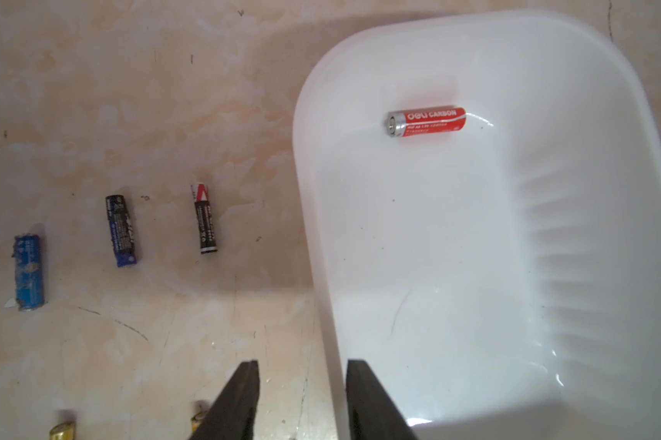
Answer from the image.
How long is the blue battery seen at (x=29, y=274) in reality?
1: 0.024 m
2: 0.042 m
-> 2
Please give distance of the red battery seen at (x=426, y=121) from the blue battery seen at (x=29, y=274).
1: 0.151 m
2: 0.260 m
-> 2
